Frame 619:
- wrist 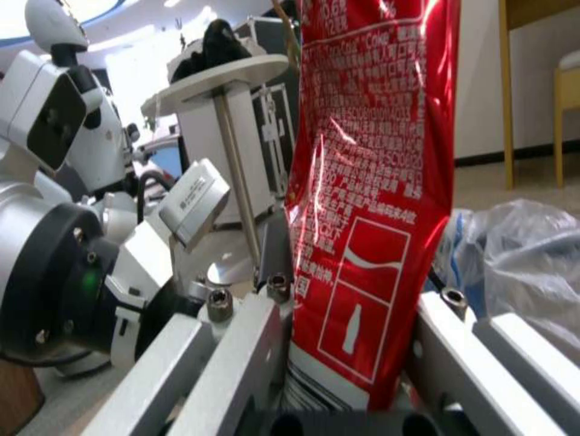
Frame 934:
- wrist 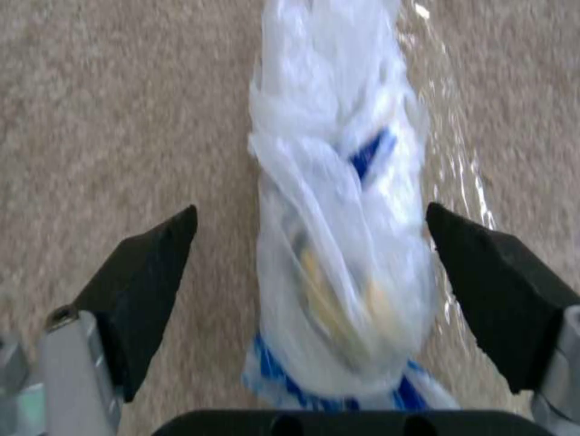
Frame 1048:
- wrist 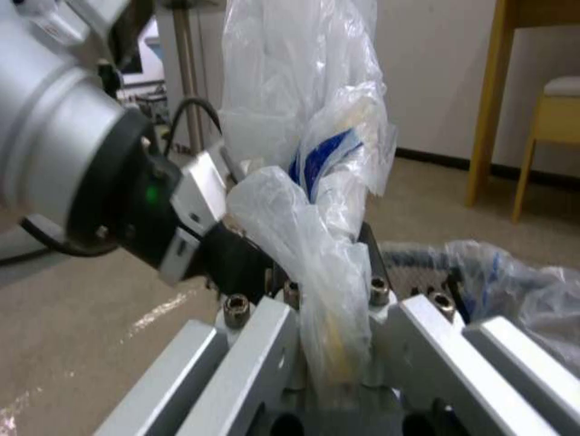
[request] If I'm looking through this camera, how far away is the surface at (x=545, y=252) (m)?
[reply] 1.00
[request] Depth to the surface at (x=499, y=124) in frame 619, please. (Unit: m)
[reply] 1.73
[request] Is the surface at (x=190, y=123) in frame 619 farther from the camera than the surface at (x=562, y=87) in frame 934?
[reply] yes
